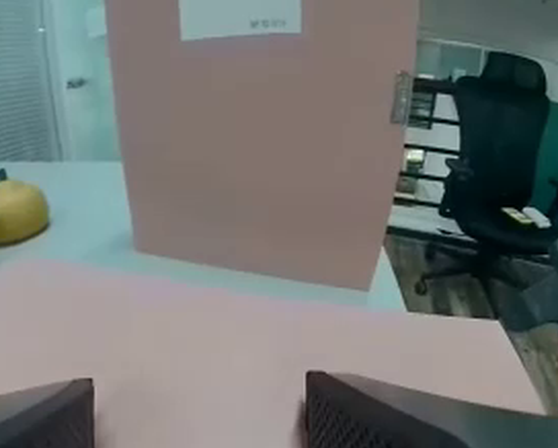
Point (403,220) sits 87 in from the camera.
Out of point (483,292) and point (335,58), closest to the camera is point (335,58).
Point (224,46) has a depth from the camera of 8 in.
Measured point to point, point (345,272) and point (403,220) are 82 in apart.
